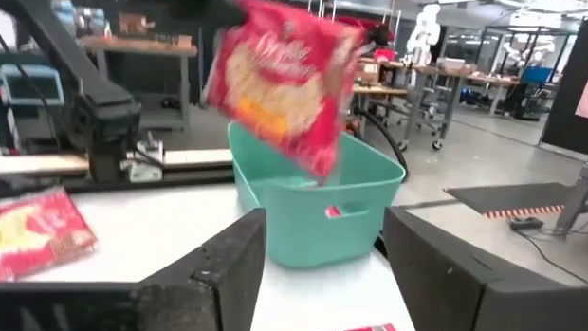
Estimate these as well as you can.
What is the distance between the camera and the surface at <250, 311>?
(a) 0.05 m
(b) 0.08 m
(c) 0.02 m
b
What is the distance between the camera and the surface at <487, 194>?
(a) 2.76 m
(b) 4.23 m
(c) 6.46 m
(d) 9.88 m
a
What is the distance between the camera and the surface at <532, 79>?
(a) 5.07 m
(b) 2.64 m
a
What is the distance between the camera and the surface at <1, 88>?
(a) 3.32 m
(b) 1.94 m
b
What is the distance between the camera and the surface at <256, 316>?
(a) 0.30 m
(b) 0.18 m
a
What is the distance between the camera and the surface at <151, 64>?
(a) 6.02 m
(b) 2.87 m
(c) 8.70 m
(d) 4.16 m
b
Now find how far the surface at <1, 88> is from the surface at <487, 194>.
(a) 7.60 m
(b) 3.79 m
b
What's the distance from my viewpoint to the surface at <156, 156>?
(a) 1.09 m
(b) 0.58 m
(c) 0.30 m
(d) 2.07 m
b
